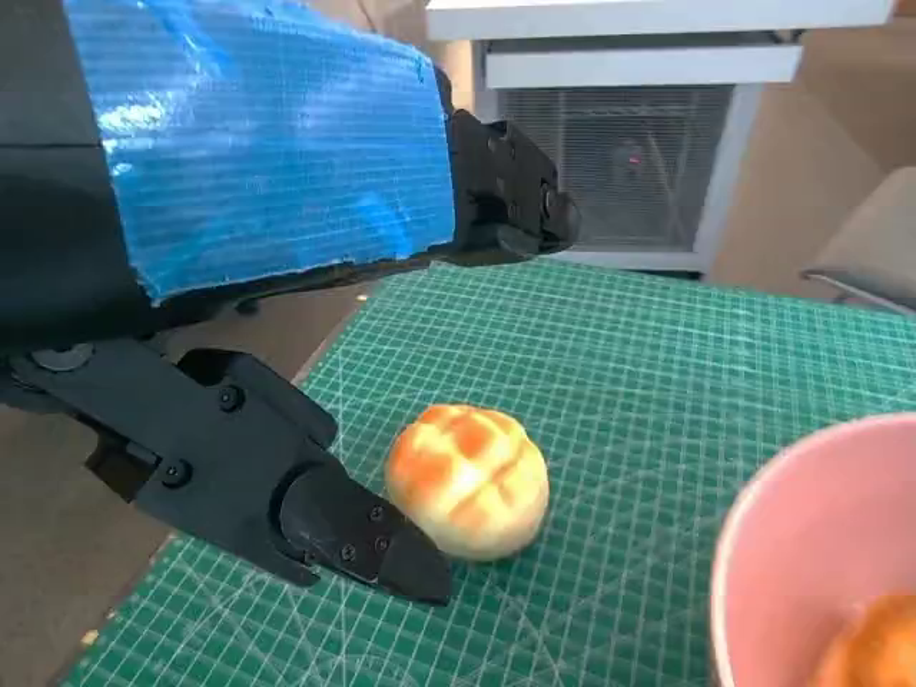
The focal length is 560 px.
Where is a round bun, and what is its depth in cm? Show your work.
Location: (467, 480)
Edges: (412, 422), (535, 538)
Size in pixels = √((535 − 412)² + (538 − 422)²) = 169 px
Actual size ≈ 7.7 cm
Distance from the camera = focal length × actual size / size in pixels = 560 × 7.7 / 169 = 25.5 cm
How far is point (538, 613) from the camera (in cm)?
24.4
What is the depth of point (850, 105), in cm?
249.4
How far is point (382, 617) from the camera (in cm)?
24.5
